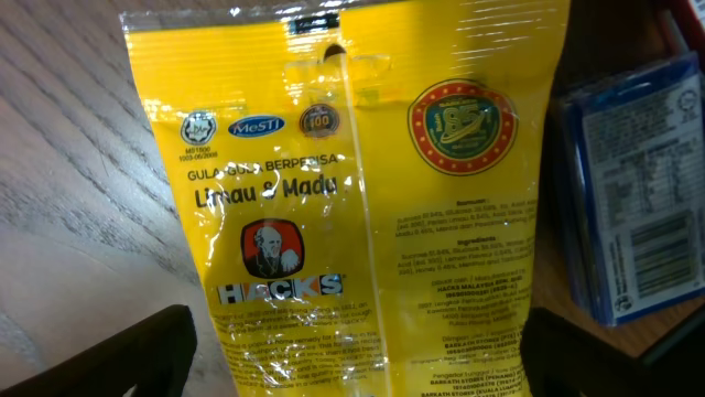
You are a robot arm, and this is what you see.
### I need to point straight at the yellow packet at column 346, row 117. How much left/right, how much up/down?
Options: left 1 millimeter; up 51 millimeters | left 1 millimeter; down 51 millimeters
left 1 millimeter; up 51 millimeters

### How far is the yellow packet from where the picture was taken?
Options: 89 millimeters | 166 millimeters
89 millimeters

